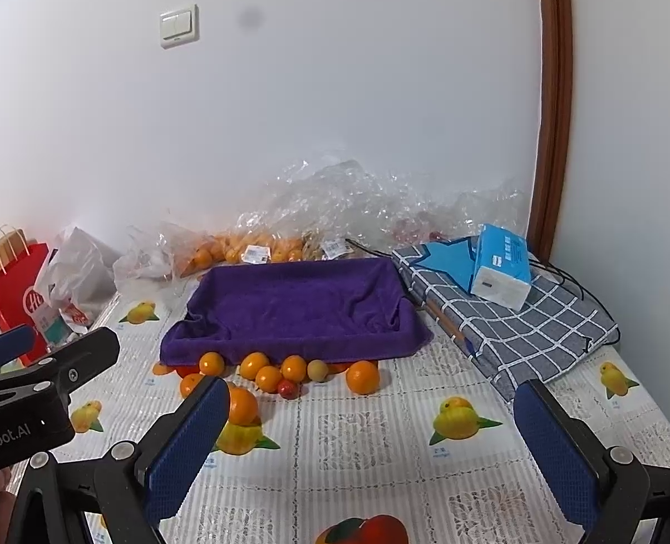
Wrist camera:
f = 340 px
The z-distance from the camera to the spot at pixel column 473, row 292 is 49.9 cm.
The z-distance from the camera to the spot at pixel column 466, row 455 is 30.0 cm.
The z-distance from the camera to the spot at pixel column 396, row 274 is 55.4 cm.
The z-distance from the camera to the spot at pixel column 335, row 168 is 70.1 cm.
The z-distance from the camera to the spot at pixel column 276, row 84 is 61.9 cm.
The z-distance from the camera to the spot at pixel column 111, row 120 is 62.9 cm.
